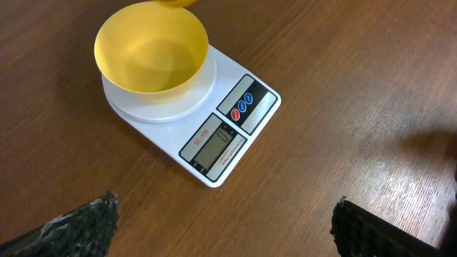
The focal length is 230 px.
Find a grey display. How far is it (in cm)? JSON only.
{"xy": [218, 143], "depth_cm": 28.5}
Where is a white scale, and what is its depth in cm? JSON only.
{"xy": [205, 126], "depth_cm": 28.7}
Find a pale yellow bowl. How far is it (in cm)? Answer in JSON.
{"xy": [151, 40], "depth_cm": 29.8}
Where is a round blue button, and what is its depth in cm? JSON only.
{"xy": [248, 96], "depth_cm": 30.6}
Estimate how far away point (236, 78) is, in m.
0.312
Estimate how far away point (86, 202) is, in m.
0.271
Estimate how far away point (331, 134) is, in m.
0.318
